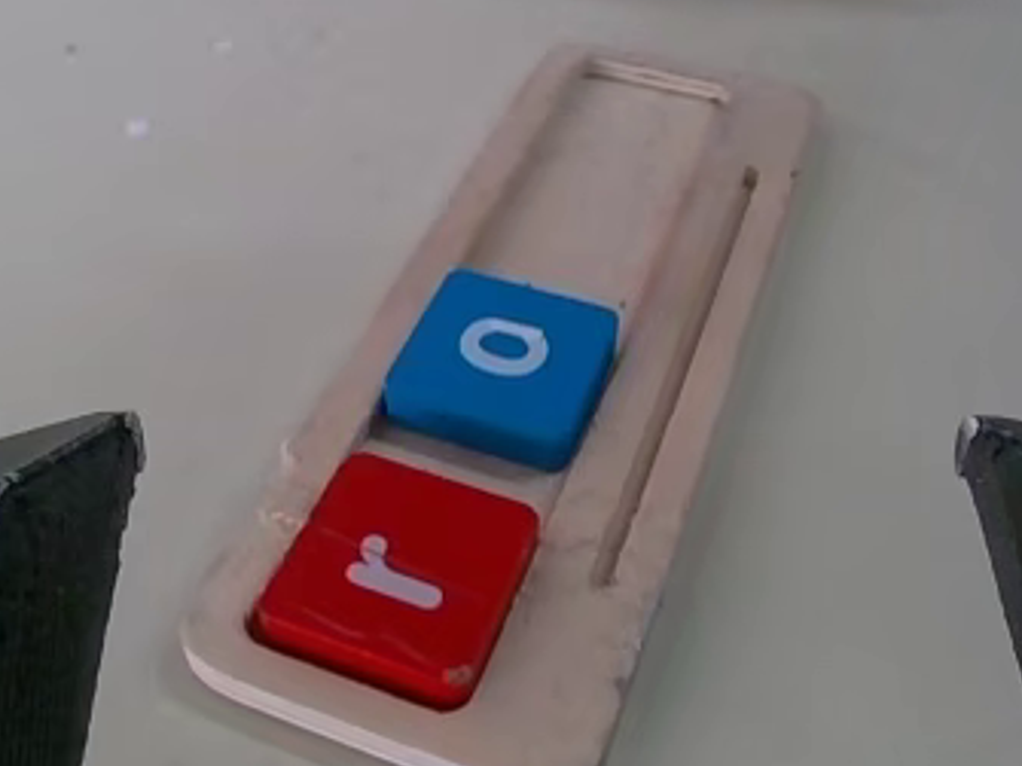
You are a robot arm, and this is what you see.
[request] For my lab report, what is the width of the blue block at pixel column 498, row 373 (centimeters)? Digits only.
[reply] 3.2
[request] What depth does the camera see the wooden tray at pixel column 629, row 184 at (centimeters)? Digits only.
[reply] 24.3
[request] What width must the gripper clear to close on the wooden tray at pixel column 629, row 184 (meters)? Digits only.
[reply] 0.060
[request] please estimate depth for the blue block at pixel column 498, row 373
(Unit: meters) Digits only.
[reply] 0.196
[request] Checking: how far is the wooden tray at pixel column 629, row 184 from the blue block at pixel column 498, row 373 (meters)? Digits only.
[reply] 0.067
